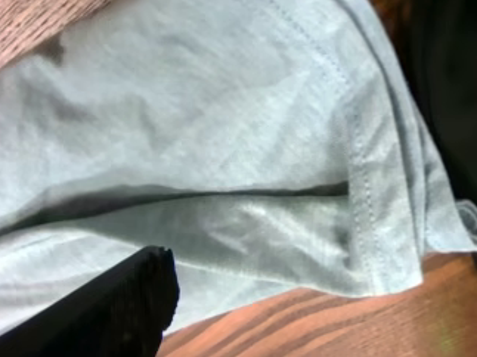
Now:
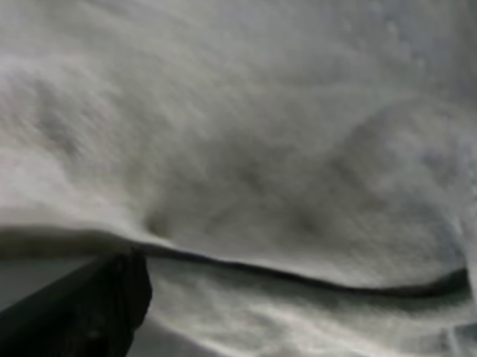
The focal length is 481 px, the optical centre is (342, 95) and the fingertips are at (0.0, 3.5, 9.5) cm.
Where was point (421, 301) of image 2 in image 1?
[325, 200]
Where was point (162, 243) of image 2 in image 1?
[193, 188]
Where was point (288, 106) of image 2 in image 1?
[259, 99]
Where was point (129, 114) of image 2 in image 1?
[182, 110]
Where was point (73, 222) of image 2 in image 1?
[138, 180]
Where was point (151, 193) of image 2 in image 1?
[193, 148]
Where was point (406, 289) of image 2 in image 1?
[321, 188]
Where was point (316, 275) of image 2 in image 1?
[276, 186]
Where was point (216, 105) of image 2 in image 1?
[225, 101]
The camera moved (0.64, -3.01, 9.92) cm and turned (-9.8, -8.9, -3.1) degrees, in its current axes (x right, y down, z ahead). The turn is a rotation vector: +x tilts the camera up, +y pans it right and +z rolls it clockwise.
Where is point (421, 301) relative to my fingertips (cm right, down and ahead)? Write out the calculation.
Match in image 1: (325, 200)
Lens distortion: small
With the camera's turn undone = (325, 200) rotated by (9.8, 8.9, 3.1) degrees = (396, 117)
Disparity in y = 117 - 301 = -184 px
Pixels from centre = 117 - 95 = 22 px
Depth = (focal length * move down - pixels from centre * move ahead) / disparity = (481 * (-3.01) - 22 * 9.92) / (-184) = (-1447.81 - 218.24) / (-184) = -1666.05 / (-184) = 9.1 cm
Right of the camera = (x - centre x) * depth / focal length = (421 - 342) * 9.1 / 481 = 1.5 cm
Down from the camera = (y - centre y) * depth / focal length = (301 - 95) * 9.1 / 481 = 3.9 cm
Offset = (right, down, depth) - fingertips = (1.5, 3.9, 9.1) - (0.0, 3.5, 9.5) = (1.5, 0.4, -0.4) cm
Between the fingers? yes
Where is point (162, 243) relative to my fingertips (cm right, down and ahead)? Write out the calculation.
Match in image 1: (193, 188)
Lens distortion: small
With the camera's turn undone = (193, 188) rotated by (9.8, 8.9, 3.1) degrees = (271, 97)
Disparity in y = 97 - 243 = -146 px
Pixels from centre = 97 - 95 = 2 px
Depth = (focal length * move down - pixels from centre * move ahead) / disparity = (481 * (-3.01) - 2 * 9.92) / (-146) = (-1447.81 - 19.84) / (-146) = -1467.65 / (-146) = 10.1 cm
Right of the camera = (x - centre x) * depth / focal length = (162 - 342) * 10.1 / 481 = -3.8 cm
Down from the camera = (y - centre y) * depth / focal length = (243 - 95) * 10.1 / 481 = 3.1 cm
Offset = (right, down, depth) - fingertips = (-3.8, 3.1, 10.1) - (0.0, 3.5, 9.5) = (-3.8, -0.4, 0.6) cm
Between the fingers? maybe
